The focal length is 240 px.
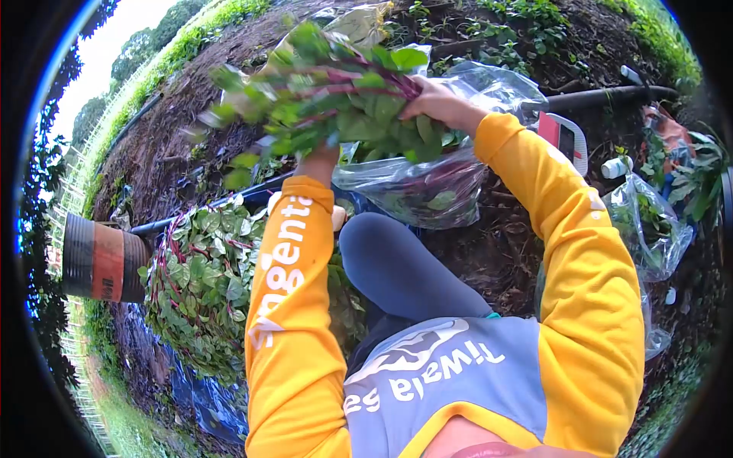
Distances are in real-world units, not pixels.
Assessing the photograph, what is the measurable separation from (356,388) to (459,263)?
665 millimetres

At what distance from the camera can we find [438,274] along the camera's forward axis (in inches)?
17.76

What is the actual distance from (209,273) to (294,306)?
0.66 metres

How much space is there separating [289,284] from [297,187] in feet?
0.44

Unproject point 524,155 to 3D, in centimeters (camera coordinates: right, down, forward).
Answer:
(19.2, -9.4, 25.9)

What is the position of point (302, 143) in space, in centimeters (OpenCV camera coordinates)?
(-12.2, -13.0, 34.0)

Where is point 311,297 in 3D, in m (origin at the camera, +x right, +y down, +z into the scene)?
(-0.079, 0.082, 0.252)

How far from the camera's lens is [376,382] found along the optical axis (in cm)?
22.7

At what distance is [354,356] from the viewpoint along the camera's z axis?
1.448 feet

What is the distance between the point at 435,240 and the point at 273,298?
714 millimetres

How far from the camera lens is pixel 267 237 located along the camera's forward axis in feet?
0.87

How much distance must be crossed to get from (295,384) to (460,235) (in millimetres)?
772

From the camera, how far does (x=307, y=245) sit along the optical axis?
0.27m

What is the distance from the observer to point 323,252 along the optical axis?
0.29 metres

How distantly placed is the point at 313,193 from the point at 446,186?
0.31 metres

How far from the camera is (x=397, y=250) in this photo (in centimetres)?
44.1

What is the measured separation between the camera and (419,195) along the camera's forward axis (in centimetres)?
52.4

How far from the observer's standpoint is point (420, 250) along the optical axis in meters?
0.45
